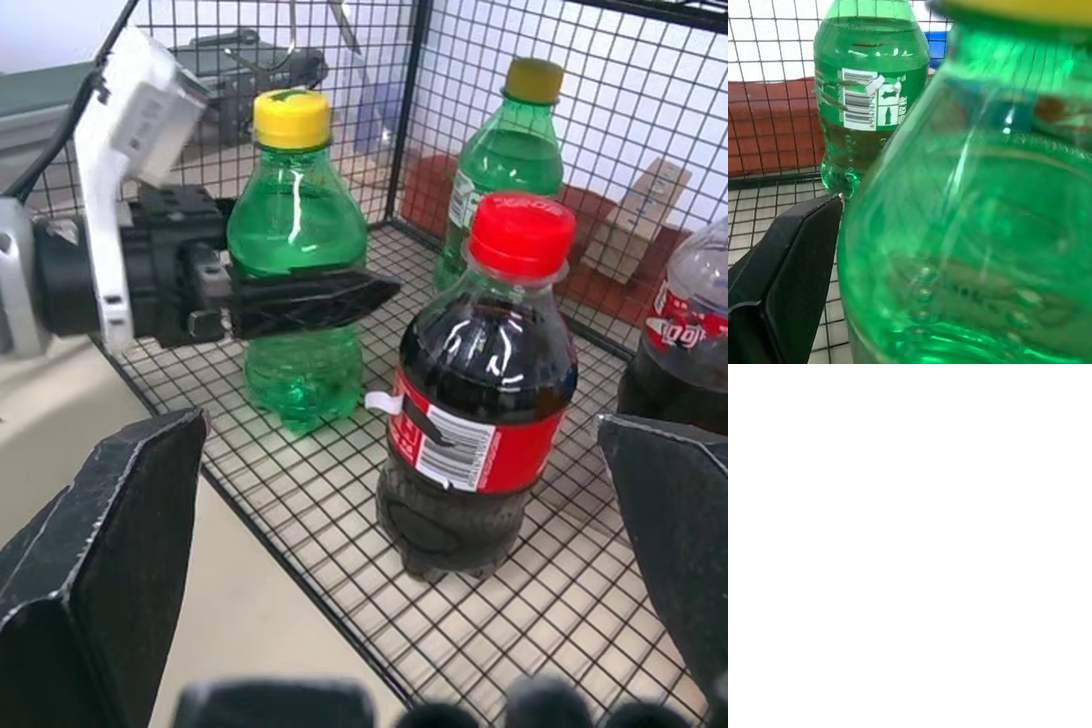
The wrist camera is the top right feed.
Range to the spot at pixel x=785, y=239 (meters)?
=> approximately 0.072 meters
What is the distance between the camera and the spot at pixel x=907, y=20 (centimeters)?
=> approximately 18.0 centimeters
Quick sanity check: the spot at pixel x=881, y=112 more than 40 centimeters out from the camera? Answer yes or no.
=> no
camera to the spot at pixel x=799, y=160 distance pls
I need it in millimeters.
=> approximately 264 millimeters
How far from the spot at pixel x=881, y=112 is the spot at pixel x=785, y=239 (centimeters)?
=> approximately 11.8 centimeters
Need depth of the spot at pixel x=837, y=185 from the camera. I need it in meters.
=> approximately 0.213 meters
